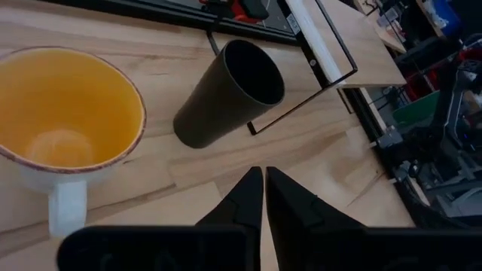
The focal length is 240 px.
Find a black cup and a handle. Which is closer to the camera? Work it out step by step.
Black cup: pixel (238, 91), depth ≈ 21.4 cm
Handle: pixel (68, 196), depth ≈ 14.0 cm
Comparison: 14.0 < 21.4
Answer: handle
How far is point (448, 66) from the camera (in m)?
0.68
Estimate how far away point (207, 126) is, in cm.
26.7
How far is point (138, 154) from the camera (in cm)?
26.1
